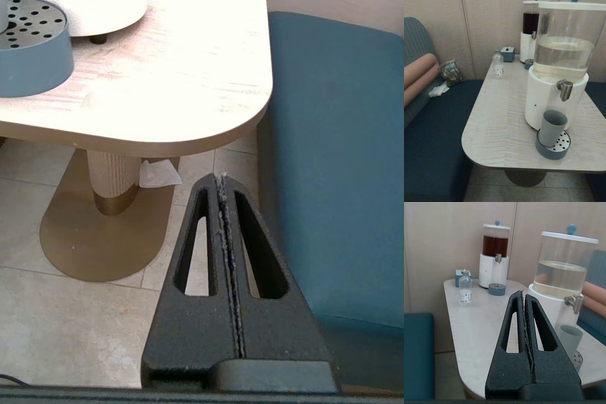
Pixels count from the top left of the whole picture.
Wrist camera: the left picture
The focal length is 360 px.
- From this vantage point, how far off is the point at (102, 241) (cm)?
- approx. 108.0 cm
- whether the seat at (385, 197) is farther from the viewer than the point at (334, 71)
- no
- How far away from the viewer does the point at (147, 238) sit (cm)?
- approx. 110.0 cm
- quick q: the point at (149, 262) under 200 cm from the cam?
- yes
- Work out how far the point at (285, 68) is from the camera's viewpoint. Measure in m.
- approx. 1.056 m
